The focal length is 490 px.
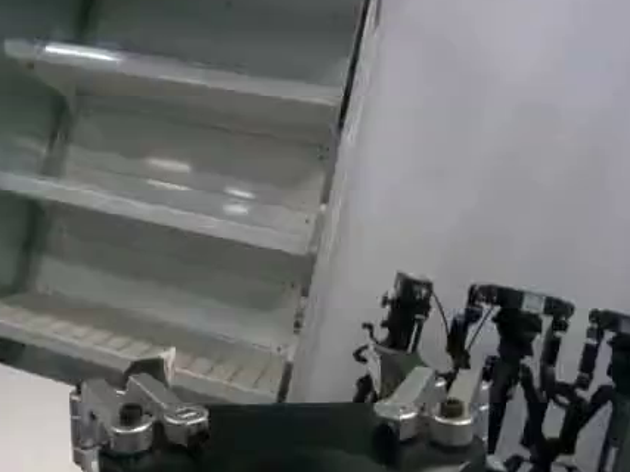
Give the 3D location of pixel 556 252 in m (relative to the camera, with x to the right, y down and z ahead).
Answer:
(0.762, 0.056, 1.631)

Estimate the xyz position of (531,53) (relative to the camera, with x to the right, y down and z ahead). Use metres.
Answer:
(0.677, -0.571, 1.636)

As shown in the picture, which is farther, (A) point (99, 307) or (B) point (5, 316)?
(A) point (99, 307)

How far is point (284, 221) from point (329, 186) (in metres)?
0.494

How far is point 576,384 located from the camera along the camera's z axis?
1.347 m

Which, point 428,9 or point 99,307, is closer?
point 99,307

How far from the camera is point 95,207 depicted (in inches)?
44.97

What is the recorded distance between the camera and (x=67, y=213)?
1520 mm

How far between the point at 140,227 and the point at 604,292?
148.2 centimetres

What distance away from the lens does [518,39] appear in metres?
1.639

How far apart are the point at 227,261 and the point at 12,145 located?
71.2 centimetres

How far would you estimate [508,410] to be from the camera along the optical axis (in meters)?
1.472

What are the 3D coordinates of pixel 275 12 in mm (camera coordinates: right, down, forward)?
(-127, -690, 1534)

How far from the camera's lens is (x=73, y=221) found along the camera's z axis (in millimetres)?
1518

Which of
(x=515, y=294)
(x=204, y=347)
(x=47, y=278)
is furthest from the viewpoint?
(x=47, y=278)

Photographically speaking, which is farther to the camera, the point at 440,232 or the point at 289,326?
the point at 440,232

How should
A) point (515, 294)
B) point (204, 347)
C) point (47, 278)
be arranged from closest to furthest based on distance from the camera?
point (515, 294) < point (204, 347) < point (47, 278)

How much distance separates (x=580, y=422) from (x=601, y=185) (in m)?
0.747

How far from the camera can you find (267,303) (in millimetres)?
1466

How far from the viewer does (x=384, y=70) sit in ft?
5.388

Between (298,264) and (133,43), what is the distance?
0.901 m

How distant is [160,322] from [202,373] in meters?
0.406

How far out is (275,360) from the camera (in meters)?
1.367
